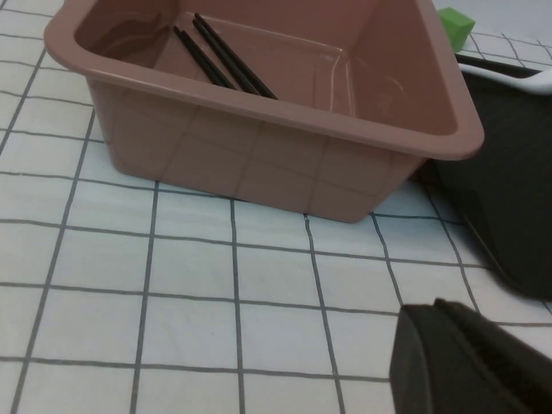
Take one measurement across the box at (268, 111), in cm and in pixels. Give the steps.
Physical span ≈ 20.3 cm
Opposite edges: (96, 111), (476, 111)
Apparent span = 476 - 96 = 380 px
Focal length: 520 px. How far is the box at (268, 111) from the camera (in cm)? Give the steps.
Depth = focal length × physical span / apparent span = 520 × 20.3 / 380 = 27.8 cm
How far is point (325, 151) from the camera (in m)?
0.27
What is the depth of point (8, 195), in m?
0.29
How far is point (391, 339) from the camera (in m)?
0.27
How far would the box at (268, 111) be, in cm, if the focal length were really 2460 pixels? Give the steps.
Depth = focal length × physical span / apparent span = 2460 × 20.3 / 380 = 131.4 cm
